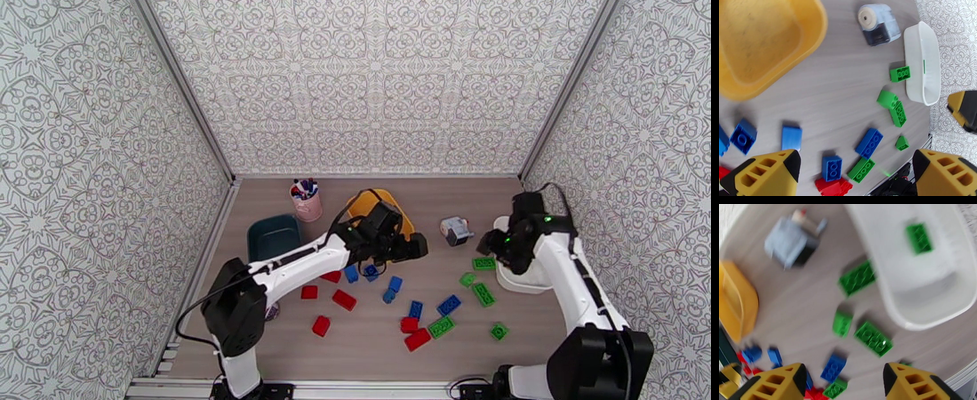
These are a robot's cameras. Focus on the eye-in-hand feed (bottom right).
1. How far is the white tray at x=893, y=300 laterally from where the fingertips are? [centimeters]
Right: 5.1 cm.
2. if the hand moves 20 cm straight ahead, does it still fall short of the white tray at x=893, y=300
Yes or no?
No.
